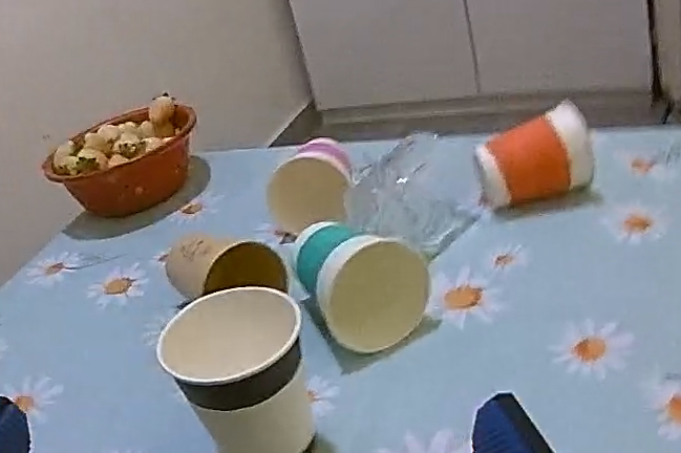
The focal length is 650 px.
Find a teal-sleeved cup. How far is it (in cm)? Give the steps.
Position in the image: (367, 285)
Endpoints: (341, 344), (372, 236)
Size in the image = sqrt((372 - 341)**2 + (344 - 236)**2) = 112 px
Actual size ~ 7.1 cm
Depth = focal length * actual size / size in the image = 650 * 7.1 / 112 = 41.2 cm
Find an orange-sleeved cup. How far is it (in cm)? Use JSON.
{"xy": [543, 158], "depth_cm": 47.1}
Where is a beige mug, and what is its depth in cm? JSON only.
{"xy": [204, 262], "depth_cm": 45.0}
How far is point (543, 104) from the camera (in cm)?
162.8
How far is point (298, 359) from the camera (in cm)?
31.2
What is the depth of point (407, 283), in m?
0.400
